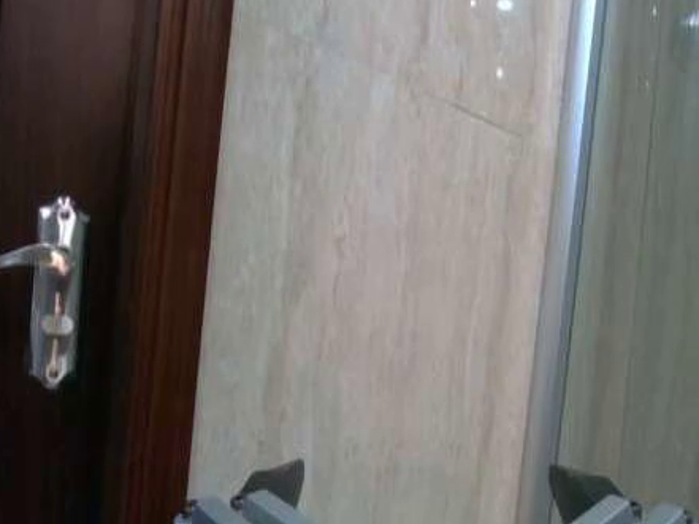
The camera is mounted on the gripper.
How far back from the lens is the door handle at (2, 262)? I'd estimate 500mm.
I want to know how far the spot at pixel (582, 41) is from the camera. That's 764mm.
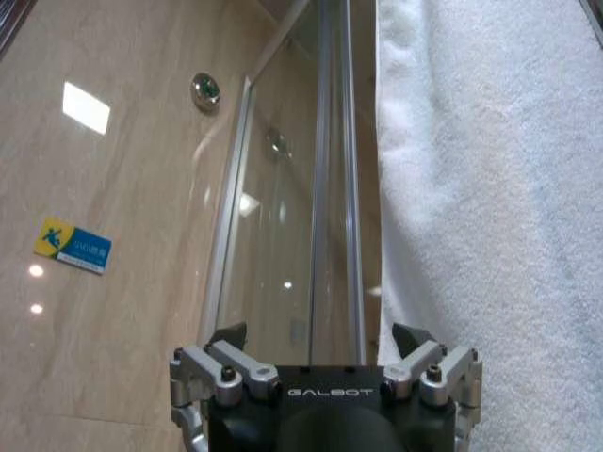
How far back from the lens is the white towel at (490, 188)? I'd estimate 314mm.
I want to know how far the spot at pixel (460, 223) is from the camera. That's 315mm.
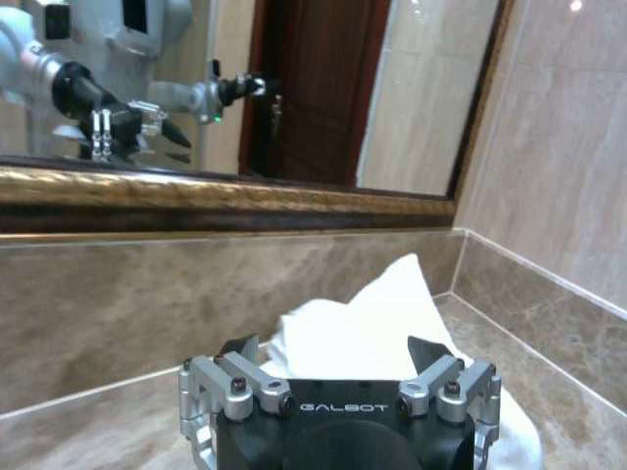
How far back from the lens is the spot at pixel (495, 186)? I'd estimate 680mm.
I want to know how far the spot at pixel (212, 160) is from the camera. That's 1582mm.
